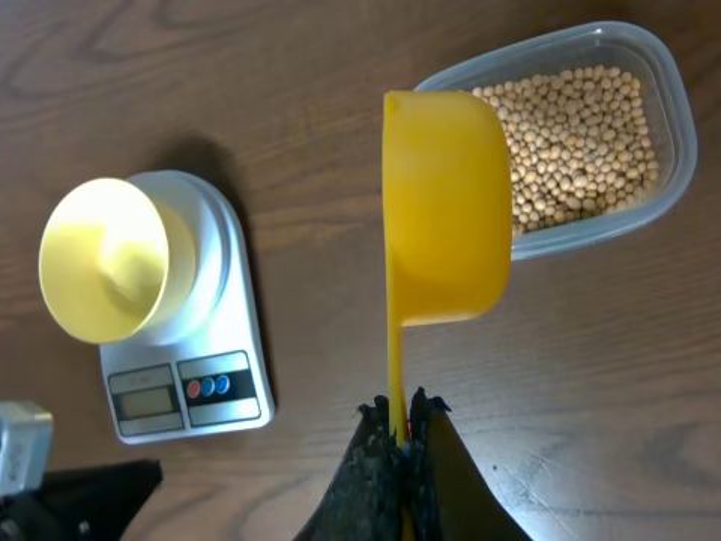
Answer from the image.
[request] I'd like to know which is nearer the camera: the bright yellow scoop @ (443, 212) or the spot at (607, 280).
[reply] bright yellow scoop @ (443, 212)
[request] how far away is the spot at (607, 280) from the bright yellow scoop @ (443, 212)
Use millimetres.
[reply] 268
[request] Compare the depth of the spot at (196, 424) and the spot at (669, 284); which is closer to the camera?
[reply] spot at (669, 284)
